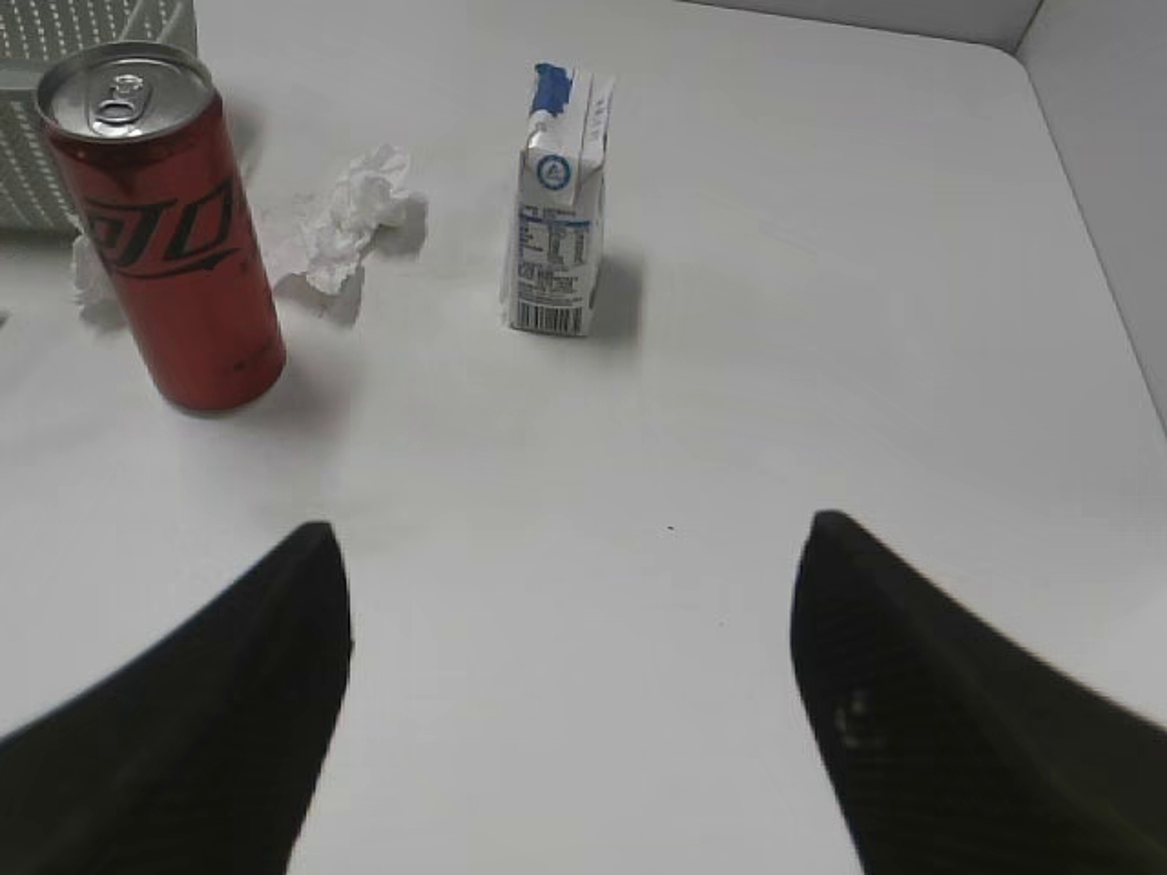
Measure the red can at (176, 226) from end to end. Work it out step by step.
Real size ≈ 14.2 cm
Edges: (104, 45), (246, 401)
Size in pixels = √((246 − 104)² + (401 − 45)²) = 383 px
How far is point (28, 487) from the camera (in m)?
0.347
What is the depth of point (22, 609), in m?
0.317
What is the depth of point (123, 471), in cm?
35.6
